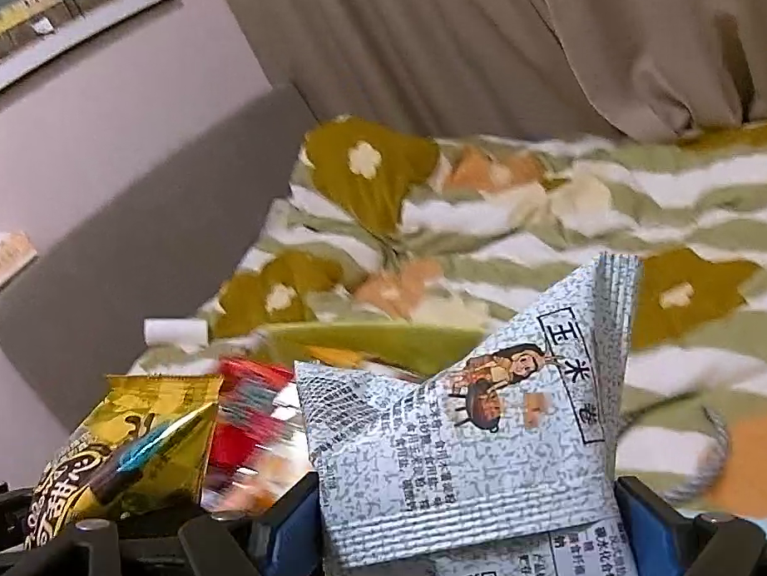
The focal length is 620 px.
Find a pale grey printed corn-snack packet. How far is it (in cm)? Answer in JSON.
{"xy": [474, 532], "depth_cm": 11.7}
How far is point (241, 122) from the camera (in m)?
1.506
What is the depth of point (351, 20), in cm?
145.7
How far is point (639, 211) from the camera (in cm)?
103.1
